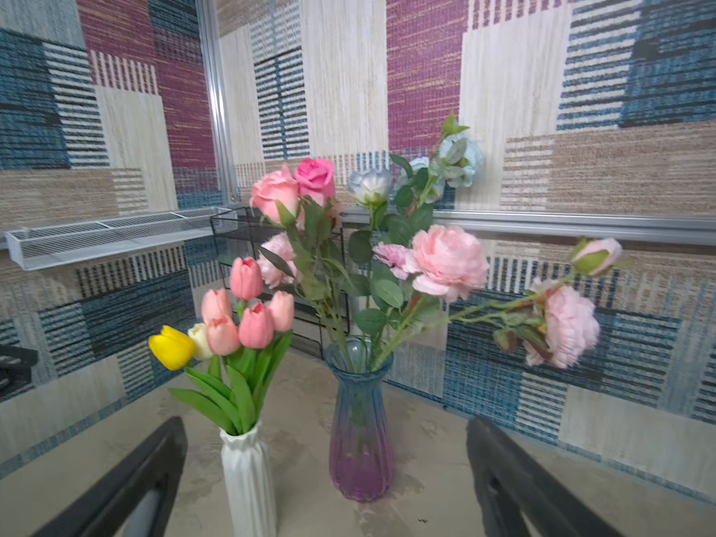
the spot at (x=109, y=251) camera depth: 56.8 centimetres
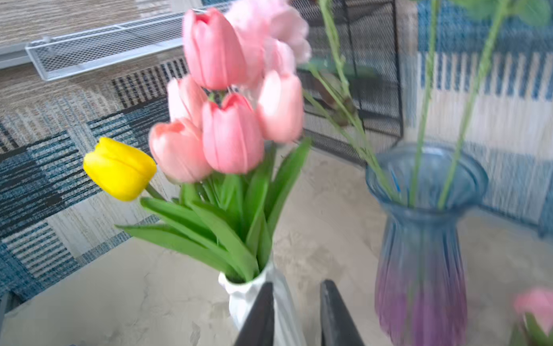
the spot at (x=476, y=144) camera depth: 44.7 centimetres
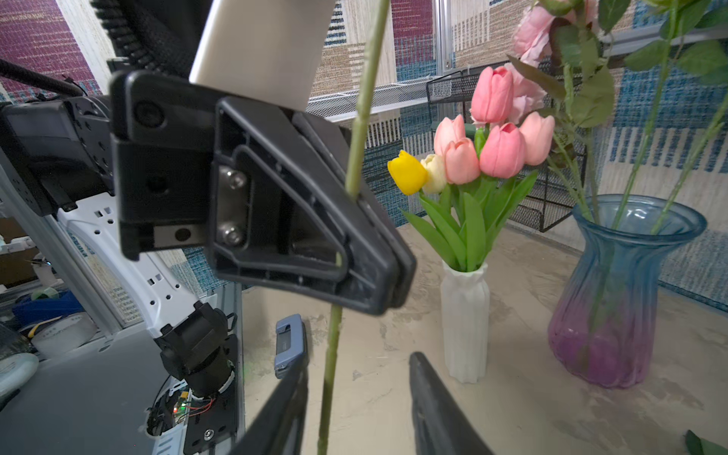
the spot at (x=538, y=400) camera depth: 34.3 centimetres
